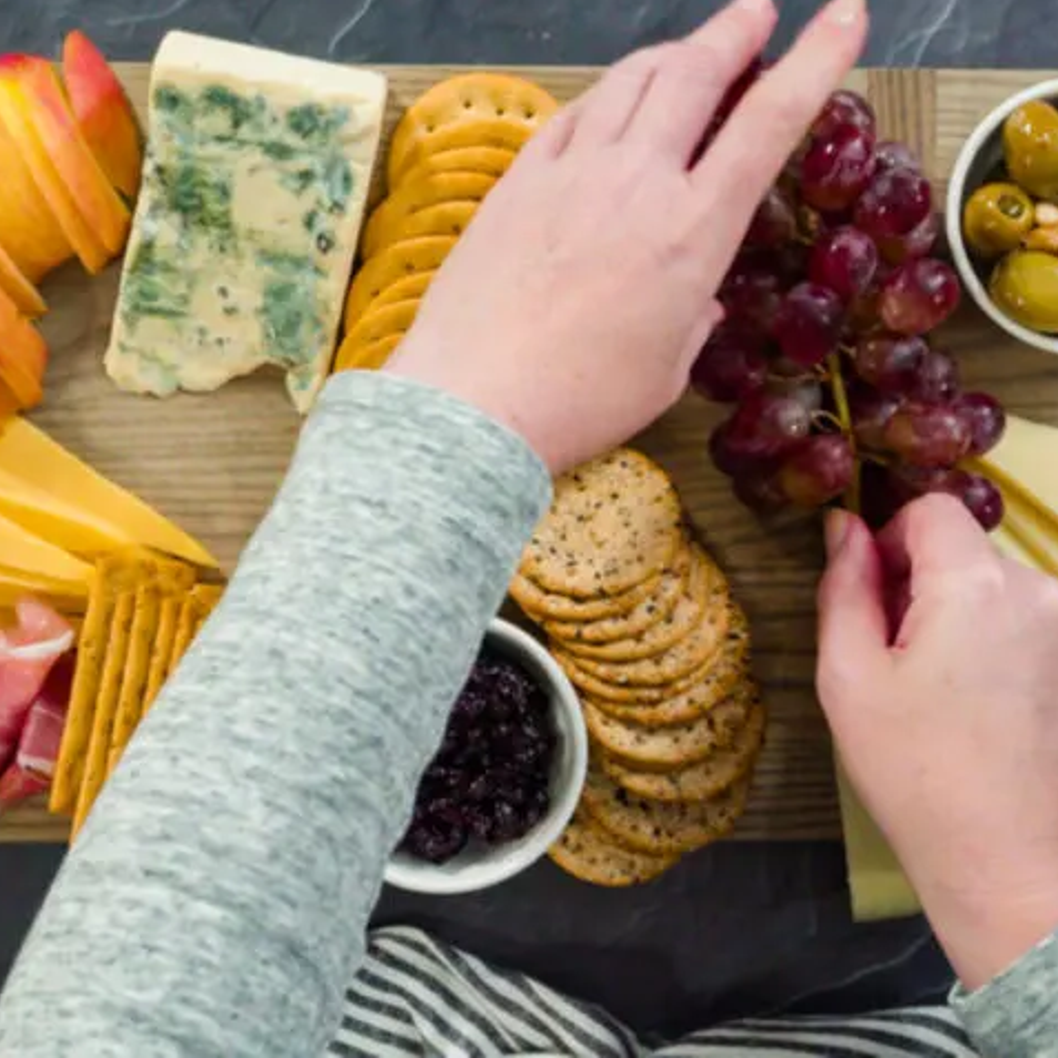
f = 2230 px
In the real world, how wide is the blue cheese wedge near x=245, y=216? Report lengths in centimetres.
Approximately 7.3 cm.

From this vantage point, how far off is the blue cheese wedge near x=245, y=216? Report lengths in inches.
About 29.0 in from the camera.

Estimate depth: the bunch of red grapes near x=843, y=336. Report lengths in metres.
I'd estimate 0.704 m.

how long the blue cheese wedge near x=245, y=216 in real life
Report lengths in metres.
Around 0.115 m, longest side.

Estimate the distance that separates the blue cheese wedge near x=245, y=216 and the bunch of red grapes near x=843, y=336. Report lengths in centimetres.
It's about 19.9 cm.

